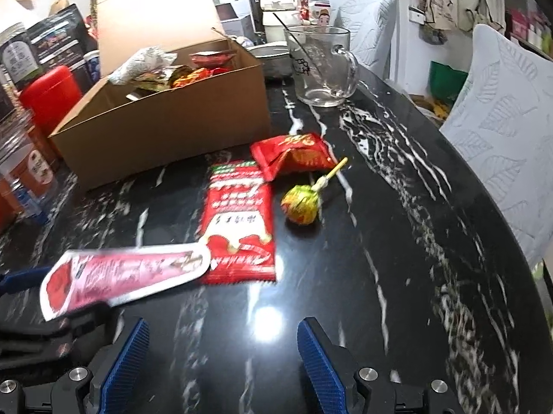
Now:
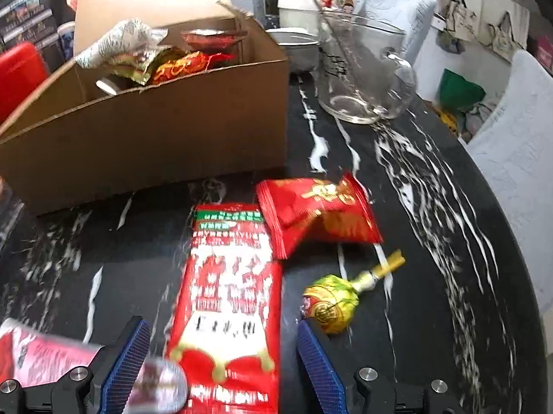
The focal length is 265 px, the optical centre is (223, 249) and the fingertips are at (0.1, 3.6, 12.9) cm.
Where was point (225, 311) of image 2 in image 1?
[235, 211]
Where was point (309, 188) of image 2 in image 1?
[283, 139]
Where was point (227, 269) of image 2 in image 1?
[234, 191]
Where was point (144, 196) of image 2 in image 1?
[173, 165]
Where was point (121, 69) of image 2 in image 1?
[145, 84]
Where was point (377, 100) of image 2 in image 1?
[339, 86]
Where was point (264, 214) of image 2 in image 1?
[257, 160]
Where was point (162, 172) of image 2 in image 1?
[186, 147]
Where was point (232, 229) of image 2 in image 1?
[236, 171]
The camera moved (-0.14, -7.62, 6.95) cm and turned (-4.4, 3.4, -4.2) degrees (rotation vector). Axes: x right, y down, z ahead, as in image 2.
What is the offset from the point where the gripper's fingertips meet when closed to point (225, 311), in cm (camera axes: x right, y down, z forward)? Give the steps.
Match in image 1: (235, 211)
Lens distortion: small
Without the rotation = (235, 211) rotated by (4.4, -3.4, 4.2) degrees = (223, 190)
Disparity in y = 190 − 311 = -121 px
Pixels from centre = 190 − 249 = -59 px
Depth = (focal length × move down − pixels from centre × move ahead) / disparity = (265 × (-7.62) − (-59) × 6.95) / (-121) = (-2019.3 − (-410.05)) / (-121) = -1609.25 / (-121) = 13.3 cm
Right of the camera = (x − centre x) × depth / focal length = (225 − 223) × 13.3 / 265 = 0.1 cm
Down from the camera = (y − centre y) × depth / focal length = (311 − 249) × 13.3 / 265 = 3.1 cm
Offset = (right, down, depth) − fingertips = (0.1, 3.1, 13.3) − (0.1, 3.6, 12.9) = (0.0, -0.5, 0.4) cm
If I closed now, would that point be between the fingertips? yes
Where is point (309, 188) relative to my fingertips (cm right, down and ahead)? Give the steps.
Match in image 1: (283, 139)
Lens distortion: too large to triangulate
Depth ≈ 14.3 cm
Right of the camera ≈ 4.9 cm
Down from the camera ≈ -3.5 cm
Offset = (right, down, depth) − fingertips = (4.9, -3.5, 14.3) − (0.1, 3.6, 12.9) = (4.8, -7.1, 1.4) cm
If I closed now, would that point be between the fingertips? no
